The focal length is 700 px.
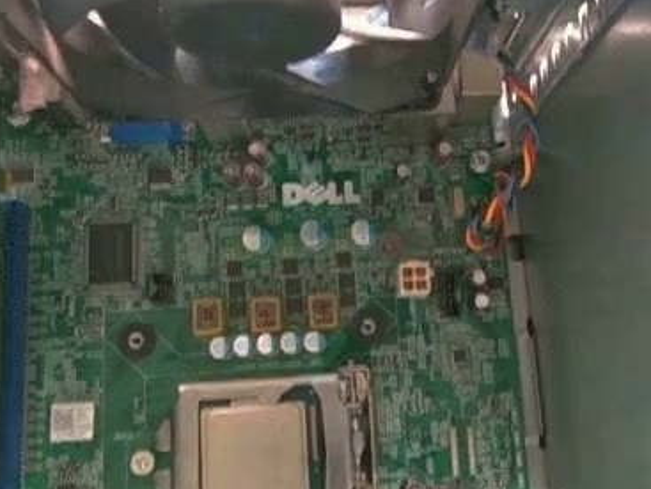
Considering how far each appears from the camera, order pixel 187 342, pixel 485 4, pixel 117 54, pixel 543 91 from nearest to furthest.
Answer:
pixel 485 4 < pixel 117 54 < pixel 543 91 < pixel 187 342

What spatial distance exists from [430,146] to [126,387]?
0.129 metres

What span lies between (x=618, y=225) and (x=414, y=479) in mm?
110

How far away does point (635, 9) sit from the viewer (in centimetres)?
14.9

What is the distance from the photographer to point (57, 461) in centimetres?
22.8

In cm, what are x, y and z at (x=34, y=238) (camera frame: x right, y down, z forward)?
(-9.5, -0.2, 24.1)

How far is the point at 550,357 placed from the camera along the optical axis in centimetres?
22.8

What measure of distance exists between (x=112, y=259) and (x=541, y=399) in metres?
0.153

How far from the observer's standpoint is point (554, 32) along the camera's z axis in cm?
19.8

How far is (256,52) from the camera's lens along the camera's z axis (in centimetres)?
15.8

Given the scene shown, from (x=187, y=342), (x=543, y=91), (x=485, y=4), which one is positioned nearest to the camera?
(x=485, y=4)

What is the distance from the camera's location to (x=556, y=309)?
8.65 inches

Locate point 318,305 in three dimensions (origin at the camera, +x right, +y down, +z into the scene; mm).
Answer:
(-2, 20, 231)

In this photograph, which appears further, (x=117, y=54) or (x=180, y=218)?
(x=180, y=218)

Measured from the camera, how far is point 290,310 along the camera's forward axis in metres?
0.235

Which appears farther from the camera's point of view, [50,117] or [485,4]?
[50,117]

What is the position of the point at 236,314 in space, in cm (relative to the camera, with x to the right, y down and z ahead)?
(-2.8, 2.3, 23.5)

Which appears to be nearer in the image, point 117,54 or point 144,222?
point 117,54

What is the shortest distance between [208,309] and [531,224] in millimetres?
113

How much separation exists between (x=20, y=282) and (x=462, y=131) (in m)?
0.155

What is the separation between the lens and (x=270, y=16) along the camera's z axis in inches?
5.56

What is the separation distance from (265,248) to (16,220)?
0.257ft

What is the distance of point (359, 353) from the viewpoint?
0.765 feet
